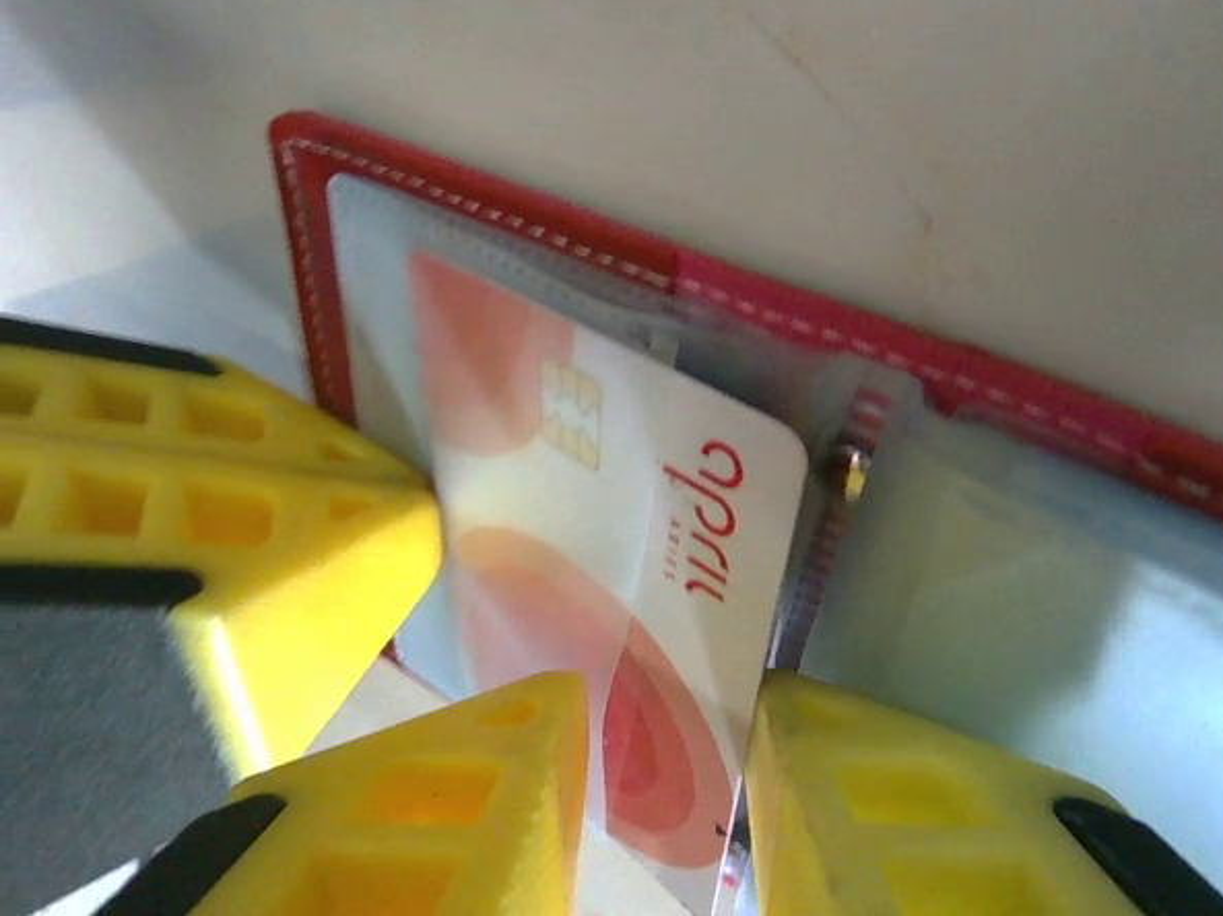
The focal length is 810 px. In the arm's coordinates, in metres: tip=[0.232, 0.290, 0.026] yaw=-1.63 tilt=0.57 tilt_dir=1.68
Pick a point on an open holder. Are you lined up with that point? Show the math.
Open holder: pixel (498, 205)
Spot straight below the gripper: (678, 696)
Error right in the picture ≈ -0.029 m
Error up in the picture ≈ 0.052 m
Picture right, in the arm's axes = (cos(yaw), sin(yaw)) = (cos(-1.63), sin(-1.63)) = (-0.059, -0.998)
Picture up, in the arm's axes = (-sin(yaw), cos(yaw)) = (0.998, -0.059)
Move = error right * picture right + error up * picture up = -0.029 * (-0.059, -0.998) + 0.052 * (0.998, -0.059) = (0.054, 0.026) m
New position = tip + move = (0.232, 0.290) + (0.054, 0.026) = (0.286, 0.316) m
Distance to move = sqrt(0.054^2 + 0.026^2) = 0.060 m
Lined up (within 0.02 m)? 0.060 >= 0.02, so no
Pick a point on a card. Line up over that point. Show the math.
Card: pixel (601, 506)
Spot straight below the gripper: (678, 696)
Error right in the picture ≈ -0.012 m
Error up in the picture ≈ 0.022 m
Picture right, in the arm's axes = (cos(yaw), sin(yaw)) = (cos(-1.63), sin(-1.63)) = (-0.059, -0.998)
Picture up, in the arm's axes = (-sin(yaw), cos(yaw)) = (0.998, -0.059)
Move = error right * picture right + error up * picture up = -0.012 * (-0.059, -0.998) + 0.022 * (0.998, -0.059) = (0.023, 0.011) m
New position = tip + move = (0.232, 0.290) + (0.023, 0.011) = (0.255, 0.301) m
Distance to move = sqrt(0.023^2 + 0.011^2) = 0.025 m
Lined up before the move (within 0.02 m)? 0.025 >= 0.02, so no
